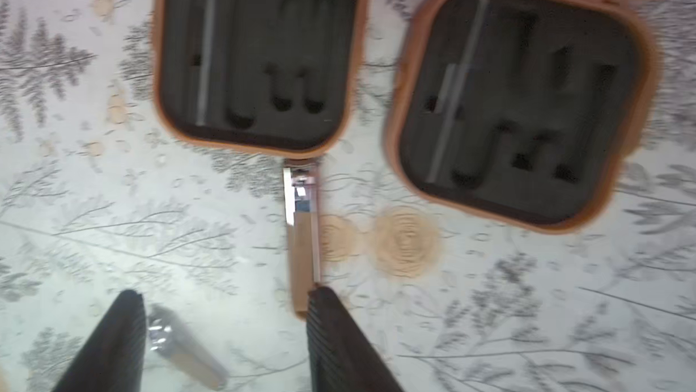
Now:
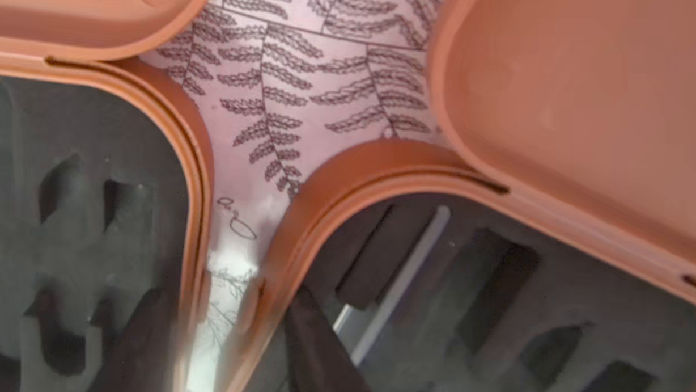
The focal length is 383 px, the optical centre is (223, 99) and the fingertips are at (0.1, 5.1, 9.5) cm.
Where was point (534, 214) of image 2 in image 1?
out of view
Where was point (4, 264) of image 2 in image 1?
[255, 47]
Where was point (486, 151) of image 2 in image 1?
out of view
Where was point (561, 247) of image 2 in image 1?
[543, 2]
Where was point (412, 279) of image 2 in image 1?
[476, 40]
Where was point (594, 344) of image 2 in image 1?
[578, 55]
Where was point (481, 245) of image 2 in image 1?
[510, 23]
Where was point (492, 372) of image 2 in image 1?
[533, 90]
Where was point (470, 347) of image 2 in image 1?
[516, 75]
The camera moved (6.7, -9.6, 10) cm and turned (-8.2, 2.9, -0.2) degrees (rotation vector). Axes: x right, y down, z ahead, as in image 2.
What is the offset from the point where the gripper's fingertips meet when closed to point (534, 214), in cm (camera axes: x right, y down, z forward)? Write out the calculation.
Same point in image 1: out of view, so can't triangulate
Estimated depth ≈ 8.1 cm
Right of the camera = (x - centre x) × depth / focal length = (534 - 223) × 8.1 / 383 = 6.6 cm
Down from the camera = (y - centre y) × depth / focal length = (214 - 99) × 8.1 / 383 = 2.4 cm
Offset = (right, down, depth) - fingertips = (6.6, 2.4, 8.1) - (0.1, 5.1, 9.5) = (6.5, -2.7, -1.4) cm
Is that point where the fingertips would close? no
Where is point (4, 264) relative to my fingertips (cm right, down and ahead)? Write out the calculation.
Same point in image 1: (255, 47)
Lens distortion: small
Without the rotation = (255, 47) rotated by (8.2, -2.9, 0.2) degrees = (236, -10)
Shift in y = -10 - 264 = -274 px
Pixels from centre = -10 - 99 = -109 px
Depth = (focal length × move down - pixels from centre × move ahead) / shift = (383 × (-9.6) - (-109) × 10) / (-274) = (-3676.8 - (-1090)) / (-274) = -2586.8 / (-274) = 9.4 cm
Right of the camera ≈ -5.4 cm
Down from the camera ≈ 3.8 cm
Offset = (right, down, depth) - fingertips = (-5.4, 3.8, 9.4) - (0.1, 5.1, 9.5) = (-5.5, -1.3, -0.1) cm
Is that point where the fingertips would close? no
